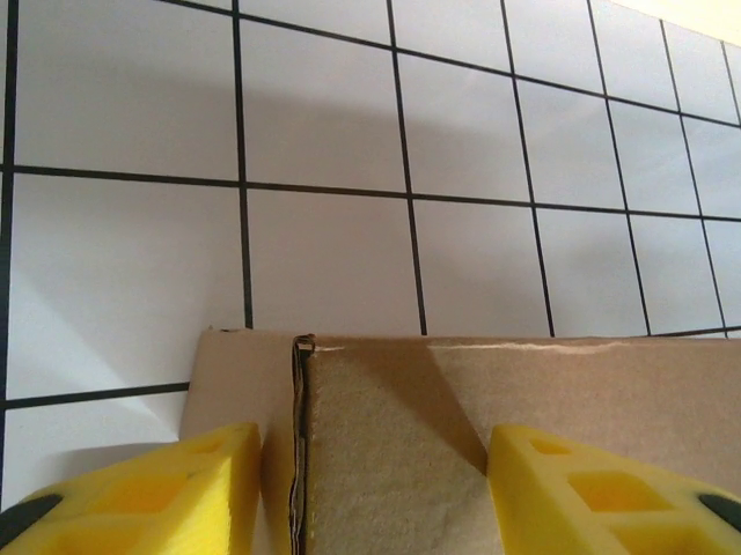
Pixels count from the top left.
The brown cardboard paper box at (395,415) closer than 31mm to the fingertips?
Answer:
yes
